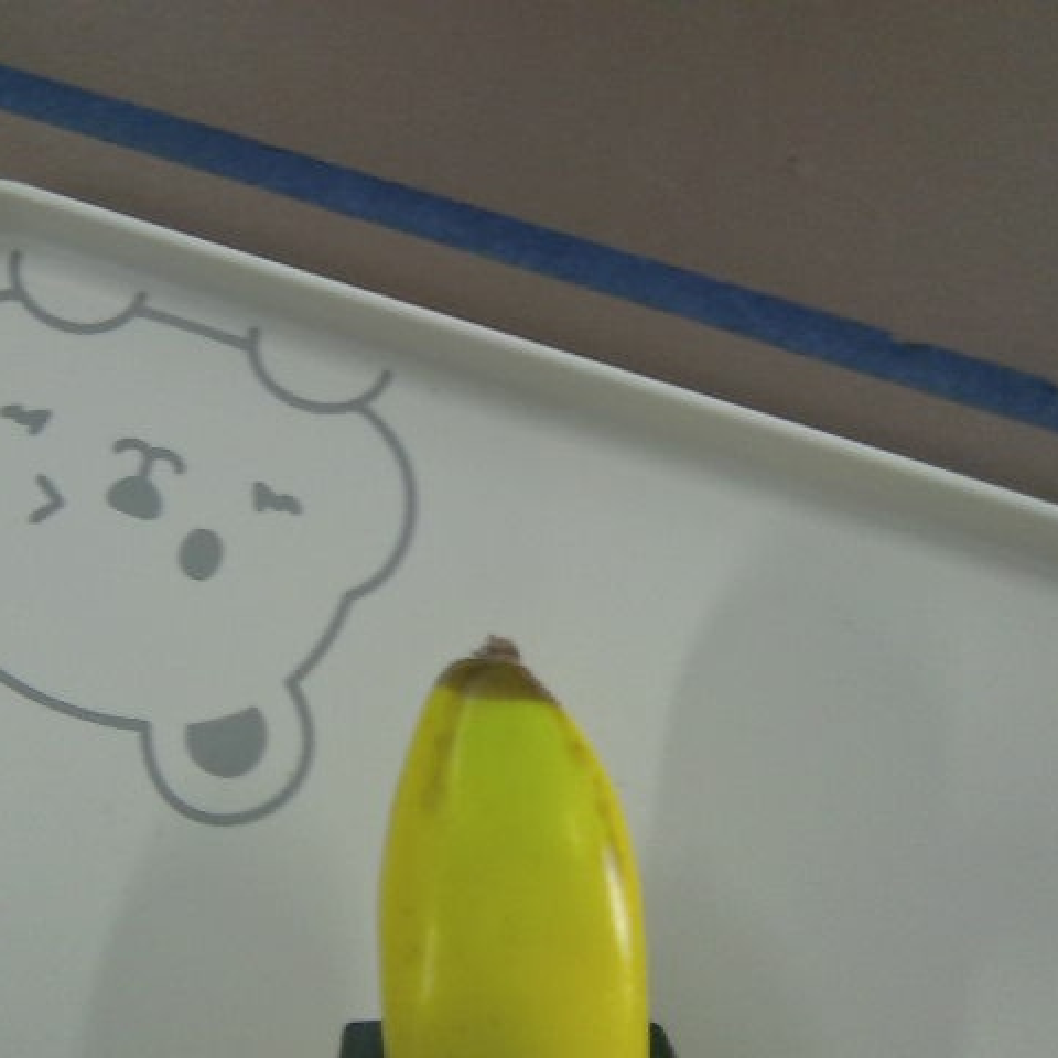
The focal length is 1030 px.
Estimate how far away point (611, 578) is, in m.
0.202
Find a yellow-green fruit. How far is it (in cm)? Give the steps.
Location: (510, 882)
Edges: (386, 848), (631, 848)
Size in pixels = 631 - 386 = 245 px
Actual size ≈ 3.1 cm
Distance = focal length · actual size / size in pixels = 1030 · 3.1 / 245 = 13.0 cm
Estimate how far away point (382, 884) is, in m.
0.137
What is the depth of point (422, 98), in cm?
21.7
